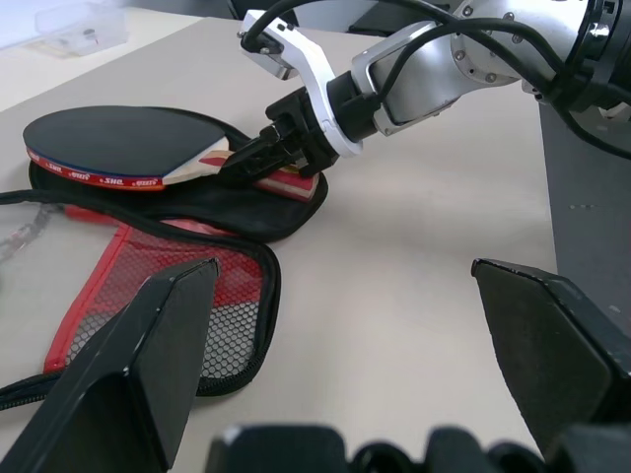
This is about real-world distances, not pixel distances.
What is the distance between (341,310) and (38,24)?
71.3 centimetres

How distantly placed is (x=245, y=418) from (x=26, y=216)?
0.795ft

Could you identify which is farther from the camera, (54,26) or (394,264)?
(54,26)

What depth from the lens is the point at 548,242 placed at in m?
0.282

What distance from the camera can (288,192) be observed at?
30.7cm

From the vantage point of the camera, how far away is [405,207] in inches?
12.22

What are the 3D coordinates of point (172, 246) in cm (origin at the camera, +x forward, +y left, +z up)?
(26.3, 9.5, -0.4)

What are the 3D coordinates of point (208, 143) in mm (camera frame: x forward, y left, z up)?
(337, 90, 85)

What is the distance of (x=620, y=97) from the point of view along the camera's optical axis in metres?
0.202

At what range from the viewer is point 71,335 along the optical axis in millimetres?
217

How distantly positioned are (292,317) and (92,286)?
12.9cm

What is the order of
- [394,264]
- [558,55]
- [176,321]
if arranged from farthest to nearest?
[394,264] → [558,55] → [176,321]

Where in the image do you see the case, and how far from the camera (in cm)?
(212, 212), 28.7 cm

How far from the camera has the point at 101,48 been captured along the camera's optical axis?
23.45 inches

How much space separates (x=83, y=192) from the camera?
29.5cm

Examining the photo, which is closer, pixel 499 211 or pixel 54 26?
pixel 499 211

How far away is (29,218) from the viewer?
0.297 m

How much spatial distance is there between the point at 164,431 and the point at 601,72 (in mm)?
248
